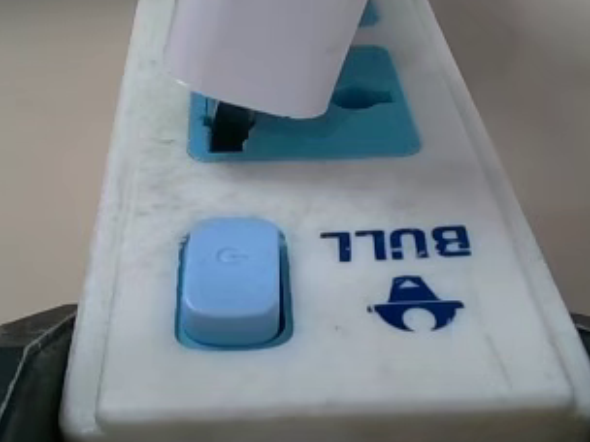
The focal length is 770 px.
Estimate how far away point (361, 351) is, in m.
0.077
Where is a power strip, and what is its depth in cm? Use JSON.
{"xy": [422, 378], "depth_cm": 7.5}
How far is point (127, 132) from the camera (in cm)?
10.8
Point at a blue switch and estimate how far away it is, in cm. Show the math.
Location: (231, 291)
Endpoints: (181, 283), (282, 283)
Apparent span = 282 − 181 = 101 px
True span ≈ 1.0 cm
Depth = focal length × true span / apparent span = 770 × 1.0 / 101 = 7.6 cm
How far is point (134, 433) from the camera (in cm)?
7.3
